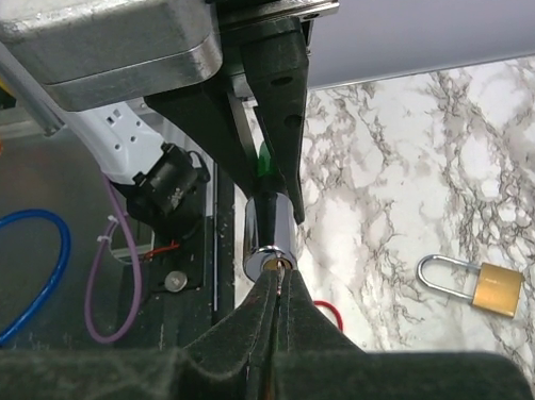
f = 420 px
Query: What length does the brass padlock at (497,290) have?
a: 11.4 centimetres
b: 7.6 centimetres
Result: a
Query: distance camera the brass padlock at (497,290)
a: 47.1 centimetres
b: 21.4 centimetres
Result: a
